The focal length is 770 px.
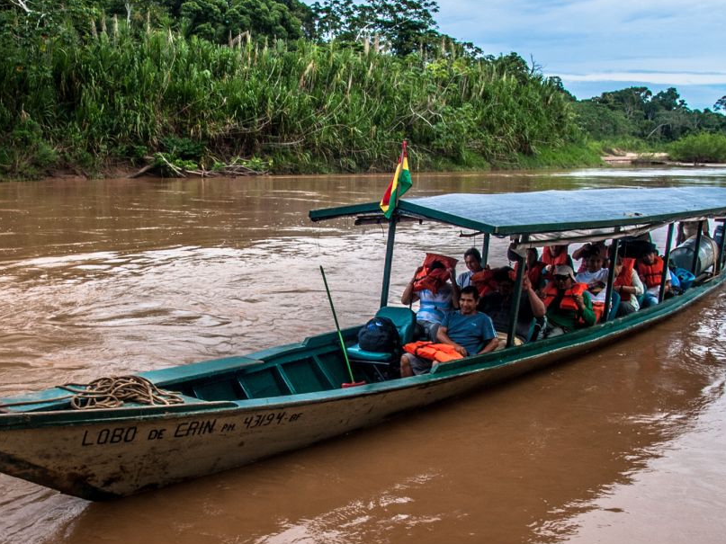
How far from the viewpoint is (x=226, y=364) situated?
4557 millimetres

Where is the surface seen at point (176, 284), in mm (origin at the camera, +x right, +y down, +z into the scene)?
(-2170, 146, 8799)

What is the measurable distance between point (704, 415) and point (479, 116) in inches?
994

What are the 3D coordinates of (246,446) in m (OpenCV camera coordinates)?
(-0.62, 0.93, 4.08)

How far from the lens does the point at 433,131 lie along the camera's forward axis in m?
28.1

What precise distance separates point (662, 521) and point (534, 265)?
324 cm

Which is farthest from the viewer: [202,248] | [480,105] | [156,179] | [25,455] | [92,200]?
[480,105]

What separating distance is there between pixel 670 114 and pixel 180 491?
65.5 metres

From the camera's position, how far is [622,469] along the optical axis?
189 inches

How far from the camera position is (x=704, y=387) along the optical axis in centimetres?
645

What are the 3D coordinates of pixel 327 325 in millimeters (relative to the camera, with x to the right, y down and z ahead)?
(-361, 533, 7602)

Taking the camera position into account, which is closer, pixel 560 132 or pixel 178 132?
pixel 178 132

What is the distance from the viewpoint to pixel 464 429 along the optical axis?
522 centimetres

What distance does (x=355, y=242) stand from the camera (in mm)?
12719

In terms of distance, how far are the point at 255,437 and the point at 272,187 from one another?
652 inches

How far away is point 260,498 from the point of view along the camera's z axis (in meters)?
4.01

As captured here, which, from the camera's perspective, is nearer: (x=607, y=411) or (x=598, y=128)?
(x=607, y=411)

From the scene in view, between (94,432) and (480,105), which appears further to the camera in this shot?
(480,105)

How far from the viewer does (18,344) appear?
6.27m

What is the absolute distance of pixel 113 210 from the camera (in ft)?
47.4

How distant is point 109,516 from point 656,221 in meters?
5.50

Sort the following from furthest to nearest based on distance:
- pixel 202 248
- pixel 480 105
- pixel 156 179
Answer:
pixel 480 105 > pixel 156 179 > pixel 202 248

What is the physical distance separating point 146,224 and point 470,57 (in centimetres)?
2333
